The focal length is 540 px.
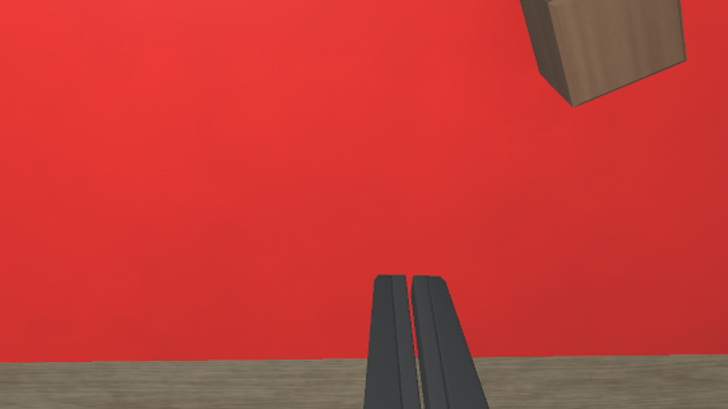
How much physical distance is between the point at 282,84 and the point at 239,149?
0.088 feet

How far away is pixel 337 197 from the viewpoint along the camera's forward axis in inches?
7.48

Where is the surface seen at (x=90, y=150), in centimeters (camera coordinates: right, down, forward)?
(-8.9, -1.8, 17.4)

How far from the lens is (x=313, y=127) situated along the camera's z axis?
0.17 m

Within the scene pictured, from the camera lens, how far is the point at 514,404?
5.439ft

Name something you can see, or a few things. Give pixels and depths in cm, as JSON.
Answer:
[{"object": "block", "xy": [601, 27], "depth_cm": 13.2}]

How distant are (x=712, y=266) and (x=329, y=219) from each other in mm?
158

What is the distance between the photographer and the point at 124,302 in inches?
8.29

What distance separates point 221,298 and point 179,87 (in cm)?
8.8

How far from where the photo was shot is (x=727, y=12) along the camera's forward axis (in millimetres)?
163

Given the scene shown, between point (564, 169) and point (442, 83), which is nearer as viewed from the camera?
point (442, 83)

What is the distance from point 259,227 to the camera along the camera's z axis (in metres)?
0.20

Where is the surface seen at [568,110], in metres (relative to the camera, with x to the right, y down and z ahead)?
(0.067, -0.031, 0.177)

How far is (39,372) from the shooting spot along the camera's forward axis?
145.4 centimetres

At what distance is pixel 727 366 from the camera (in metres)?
1.62

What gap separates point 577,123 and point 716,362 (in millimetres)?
1804

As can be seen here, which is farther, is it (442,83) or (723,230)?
(723,230)
